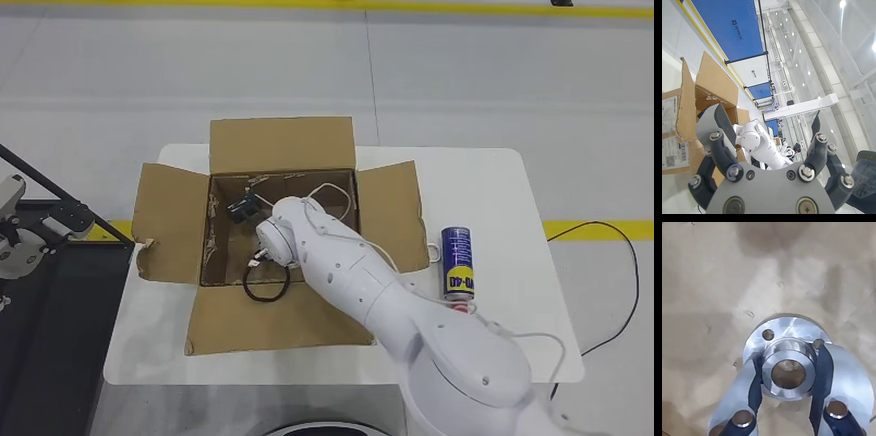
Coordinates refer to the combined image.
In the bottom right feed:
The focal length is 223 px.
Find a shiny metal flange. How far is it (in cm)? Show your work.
Position in the image: (786, 366)
Edge pixels: (767, 395), (798, 316)
Size in the image = sqrt((798 - 767)^2 + (395 - 316)^2) = 85 px
Physical size ≈ 5.2 cm
Depth = focal length * physical size / size in the image = 223 * 5.2 / 85 = 13.6 cm
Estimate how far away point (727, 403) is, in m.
0.10
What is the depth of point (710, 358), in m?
0.15
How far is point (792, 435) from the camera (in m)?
0.17
